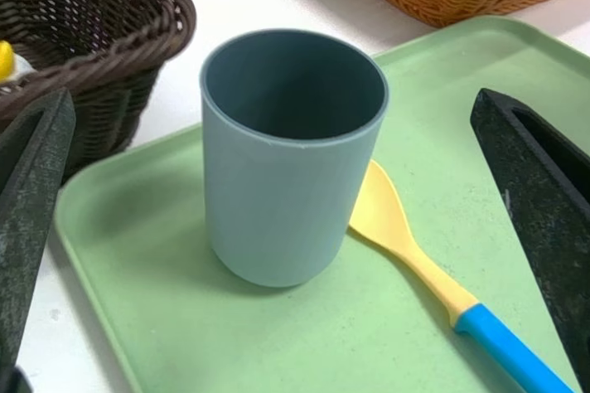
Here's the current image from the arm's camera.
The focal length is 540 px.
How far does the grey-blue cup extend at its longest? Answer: roughly 115 millimetres
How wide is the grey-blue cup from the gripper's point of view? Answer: roughly 64 millimetres
